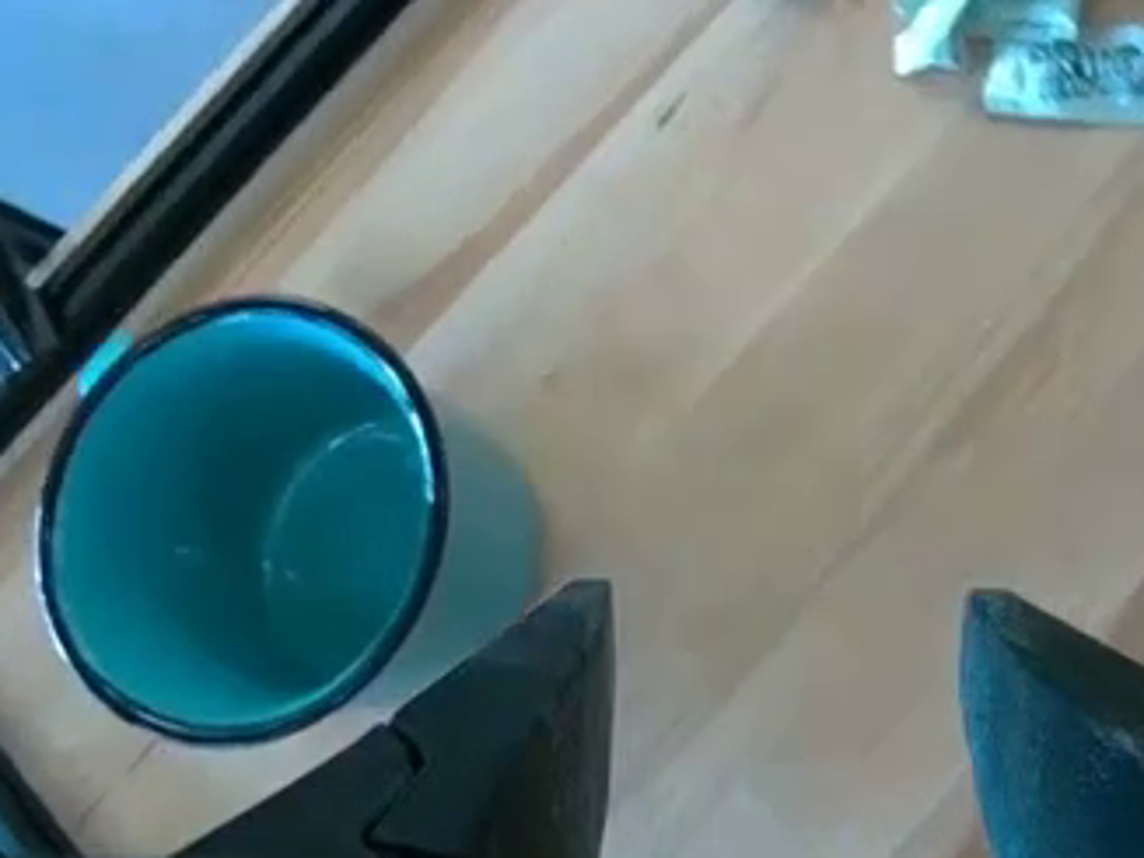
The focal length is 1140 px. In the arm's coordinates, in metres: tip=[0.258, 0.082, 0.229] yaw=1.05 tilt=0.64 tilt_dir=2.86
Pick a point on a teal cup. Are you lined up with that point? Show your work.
Teal cup: pixel (285, 513)
Where the gripper would land if lowered vertically: (882, 729)
Error right in the picture ≈ -0.187 m
Error up in the picture ≈ 0.069 m
Picture right, in the arm's axes = (cos(yaw), sin(yaw)) = (cos(1.05), sin(1.05)) = (0.498, 0.867)
Picture up, in the arm's axes = (-sin(yaw), cos(yaw)) = (-0.867, 0.498)
Move = error right × picture right + error up × picture up = -0.187 × (0.498, 0.867) + 0.069 × (-0.867, 0.498) = (-0.153, -0.128) m
Goal = tip + move = (0.258, 0.082) + (-0.153, -0.128) = (0.105, -0.046) m
Length of the move = √((-0.153)² + (-0.128)²) = 0.199 m
Lined up (within 0.02 m)? 0.199 ≥ 0.02, so no
